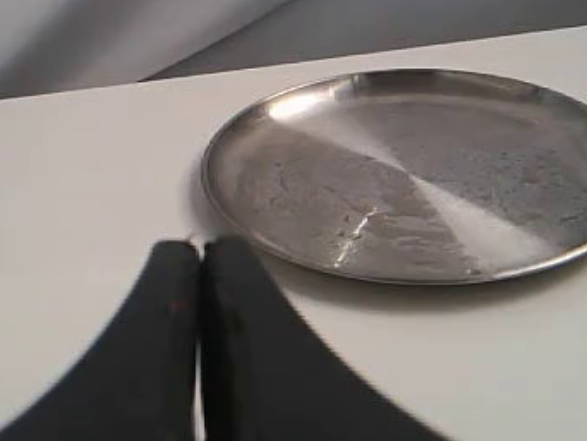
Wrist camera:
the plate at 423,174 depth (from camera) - 19.7 in
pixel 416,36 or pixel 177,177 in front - Pixel 177,177
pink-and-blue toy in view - No
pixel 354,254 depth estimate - 17.2 in
